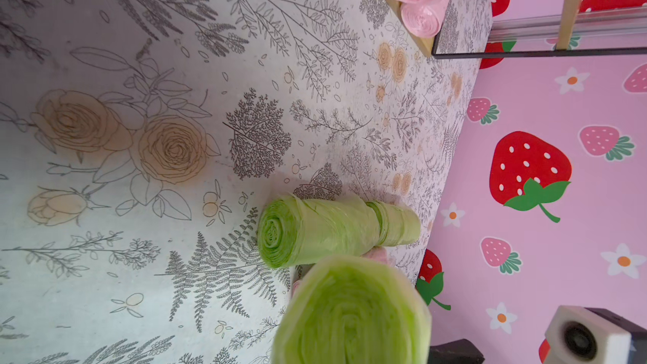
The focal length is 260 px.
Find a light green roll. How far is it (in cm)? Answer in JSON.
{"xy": [400, 223], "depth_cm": 35.2}
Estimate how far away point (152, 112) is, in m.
0.143
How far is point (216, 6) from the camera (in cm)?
15.5
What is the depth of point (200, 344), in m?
0.203
